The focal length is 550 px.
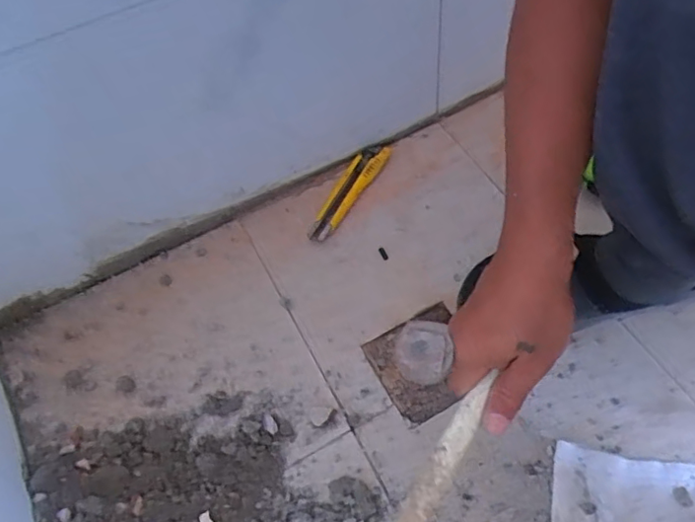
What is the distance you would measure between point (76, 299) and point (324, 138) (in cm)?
35.3

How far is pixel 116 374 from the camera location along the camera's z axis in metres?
0.624

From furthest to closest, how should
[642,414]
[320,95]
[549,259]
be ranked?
[320,95]
[642,414]
[549,259]

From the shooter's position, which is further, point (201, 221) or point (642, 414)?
point (201, 221)

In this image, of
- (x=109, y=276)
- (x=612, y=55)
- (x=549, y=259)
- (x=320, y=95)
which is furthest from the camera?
(x=109, y=276)

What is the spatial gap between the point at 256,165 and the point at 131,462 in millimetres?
338

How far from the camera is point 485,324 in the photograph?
0.390m

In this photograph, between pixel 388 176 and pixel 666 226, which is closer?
pixel 666 226

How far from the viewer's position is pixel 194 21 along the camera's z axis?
1.532ft

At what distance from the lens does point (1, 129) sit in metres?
0.495

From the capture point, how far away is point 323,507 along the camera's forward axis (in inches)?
20.30

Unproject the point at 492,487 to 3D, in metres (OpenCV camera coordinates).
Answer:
(0.133, 0.207, 0.507)

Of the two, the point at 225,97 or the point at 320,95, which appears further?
the point at 320,95

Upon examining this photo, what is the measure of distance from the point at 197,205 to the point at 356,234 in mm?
191

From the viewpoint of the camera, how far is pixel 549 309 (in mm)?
374

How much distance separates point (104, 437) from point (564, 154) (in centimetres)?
51.1

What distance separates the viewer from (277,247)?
689mm

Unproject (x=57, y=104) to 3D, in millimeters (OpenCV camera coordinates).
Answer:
(-248, -135, 488)

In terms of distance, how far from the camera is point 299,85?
58.2 cm

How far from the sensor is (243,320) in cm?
63.6

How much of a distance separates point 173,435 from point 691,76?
21.02 inches

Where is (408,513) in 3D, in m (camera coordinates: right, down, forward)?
(0.042, 0.171, 0.381)

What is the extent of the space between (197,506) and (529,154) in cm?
42.1
